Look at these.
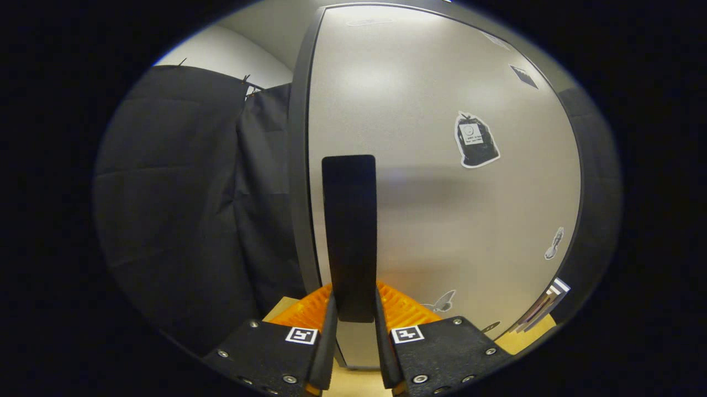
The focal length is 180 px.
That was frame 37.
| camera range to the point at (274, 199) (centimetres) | 80.4 |
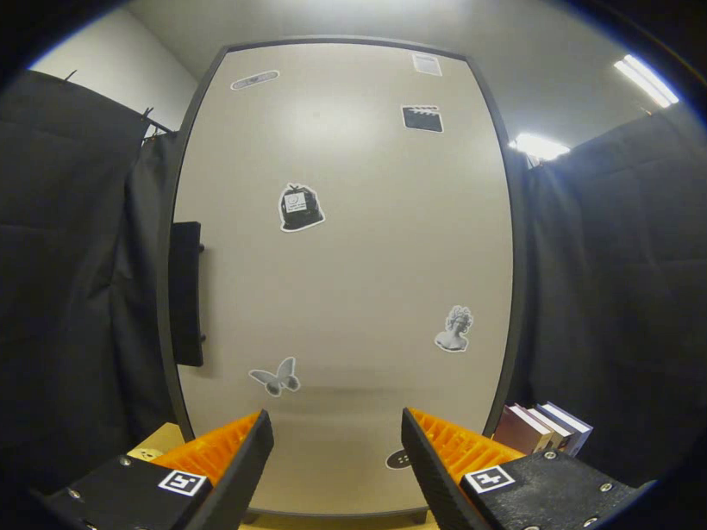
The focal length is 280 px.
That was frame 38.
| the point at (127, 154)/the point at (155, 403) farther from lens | point at (127, 154) |
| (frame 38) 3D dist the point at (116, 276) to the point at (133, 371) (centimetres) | 40.9 |
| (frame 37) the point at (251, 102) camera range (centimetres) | 82.7 |
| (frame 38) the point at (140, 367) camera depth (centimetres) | 74.1 |
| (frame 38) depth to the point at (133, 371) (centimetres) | 72.5 |
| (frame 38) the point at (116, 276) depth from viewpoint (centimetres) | 78.0 |
